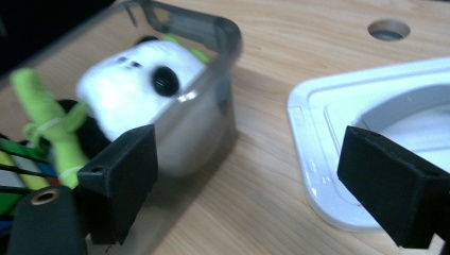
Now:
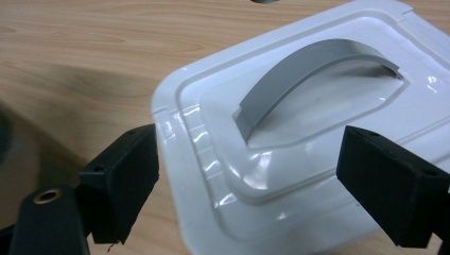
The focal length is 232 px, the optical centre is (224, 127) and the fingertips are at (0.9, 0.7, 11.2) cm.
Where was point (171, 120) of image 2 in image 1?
[303, 115]
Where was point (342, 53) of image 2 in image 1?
out of view
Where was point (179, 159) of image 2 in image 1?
[308, 143]
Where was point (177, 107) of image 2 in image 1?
[308, 108]
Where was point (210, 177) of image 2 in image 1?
[329, 160]
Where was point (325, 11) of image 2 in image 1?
[443, 57]
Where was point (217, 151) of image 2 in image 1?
[336, 143]
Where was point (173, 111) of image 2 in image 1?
[305, 109]
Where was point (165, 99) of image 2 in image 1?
[298, 100]
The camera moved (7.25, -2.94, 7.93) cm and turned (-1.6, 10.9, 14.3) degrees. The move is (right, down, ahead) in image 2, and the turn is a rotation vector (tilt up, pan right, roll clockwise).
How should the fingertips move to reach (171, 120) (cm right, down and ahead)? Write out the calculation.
In image 1: (303, 115)
Lens distortion: small
Without the rotation = (303, 115) rotated by (1.6, -10.9, -14.3) degrees = (251, 96)
Shift in x = 251 - 171 = 80 px
Pixels from centre = 251 - 224 = 27 px
Depth = (focal length * move right - pixels from centre * move ahead) / shift = (232 * 7.25 - 27 * 7.93) / 80 = (1682 - 214.11) / 80 = 1467.89 / 80 = 18.3 cm
Right of the camera = (x - centre x) * depth / focal length = (171 - 224) * 18.3 / 232 = -4.2 cm
Down from the camera = (y - centre y) * depth / focal length = (120 - 127) * 18.3 / 232 = -0.6 cm
From the fingertips = (right, down, depth) - fingertips = (-4.2, -0.6, 18.3) - (0.9, 0.7, 11.2) = (-5.1, -1.3, 7.1) cm
Would closing now pinch that exact spot? no
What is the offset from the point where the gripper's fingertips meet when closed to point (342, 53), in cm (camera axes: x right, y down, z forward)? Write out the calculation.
In image 1: out of view, so can't triangulate
Depth by eye ~ 13.9 cm
Right of the camera = (x - centre x) * depth / focal length = (342 - 224) * 13.9 / 232 = 7.1 cm
Down from the camera = (y - centre y) * depth / focal length = (53 - 127) * 13.9 / 232 = -4.4 cm
From the fingertips = (right, down, depth) - fingertips = (7.1, -4.4, 13.9) - (0.9, 0.7, 11.2) = (6.2, -5.1, 2.7) cm
Would closing now pinch that exact spot? no
